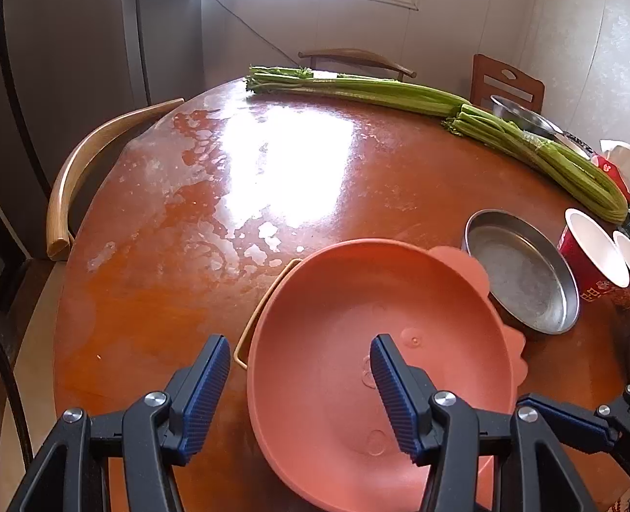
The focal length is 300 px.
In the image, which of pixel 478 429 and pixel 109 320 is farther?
pixel 109 320

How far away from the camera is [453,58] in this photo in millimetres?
1071

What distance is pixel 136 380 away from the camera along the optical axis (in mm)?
141

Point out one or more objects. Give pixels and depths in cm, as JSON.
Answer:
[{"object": "pink plate", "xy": [322, 361], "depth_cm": 13.9}, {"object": "yellow-rimmed dish", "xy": [378, 320], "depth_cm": 16.0}, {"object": "steel pan", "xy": [523, 277], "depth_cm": 23.0}]

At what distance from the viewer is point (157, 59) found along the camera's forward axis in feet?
2.089

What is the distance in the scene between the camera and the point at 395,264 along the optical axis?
17.0 centimetres

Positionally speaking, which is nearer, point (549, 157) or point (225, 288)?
point (225, 288)

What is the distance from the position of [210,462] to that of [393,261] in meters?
0.151

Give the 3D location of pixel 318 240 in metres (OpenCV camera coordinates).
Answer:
(0.003, -0.012, 0.232)

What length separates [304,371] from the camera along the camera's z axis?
13.1 centimetres

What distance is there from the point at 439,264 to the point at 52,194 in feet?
1.578

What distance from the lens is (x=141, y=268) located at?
0.639ft

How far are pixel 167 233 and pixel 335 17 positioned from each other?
1244 millimetres

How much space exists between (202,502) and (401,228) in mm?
248

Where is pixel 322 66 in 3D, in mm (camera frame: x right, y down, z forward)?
(41, -825, 1116)

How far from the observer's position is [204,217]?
0.776 feet

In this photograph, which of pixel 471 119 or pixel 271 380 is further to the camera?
pixel 471 119

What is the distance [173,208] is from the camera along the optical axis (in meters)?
0.241
